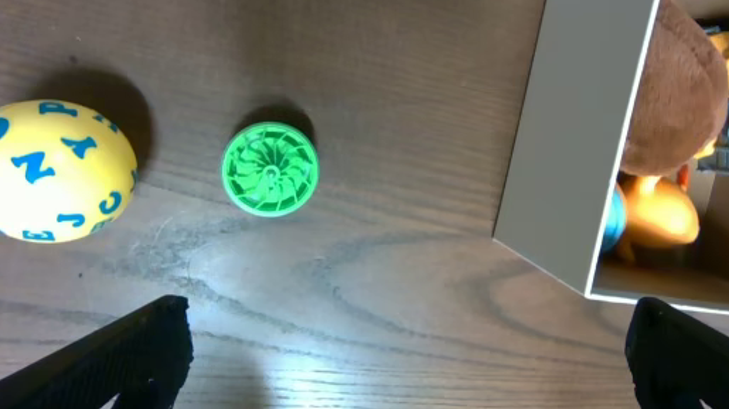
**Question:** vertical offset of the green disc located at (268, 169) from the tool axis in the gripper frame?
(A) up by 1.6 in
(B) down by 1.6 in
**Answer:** (B) down by 1.6 in

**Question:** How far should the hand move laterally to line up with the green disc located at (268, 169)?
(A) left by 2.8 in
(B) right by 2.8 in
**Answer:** (A) left by 2.8 in

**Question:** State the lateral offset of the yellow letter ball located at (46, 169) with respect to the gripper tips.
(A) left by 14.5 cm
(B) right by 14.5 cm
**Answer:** (A) left by 14.5 cm

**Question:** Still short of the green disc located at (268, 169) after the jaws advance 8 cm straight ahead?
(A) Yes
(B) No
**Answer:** (A) Yes

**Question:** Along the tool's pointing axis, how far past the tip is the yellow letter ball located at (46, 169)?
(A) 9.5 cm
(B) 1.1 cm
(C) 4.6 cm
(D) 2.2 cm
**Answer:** (A) 9.5 cm

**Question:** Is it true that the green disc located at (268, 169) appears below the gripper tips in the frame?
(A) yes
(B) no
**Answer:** (B) no

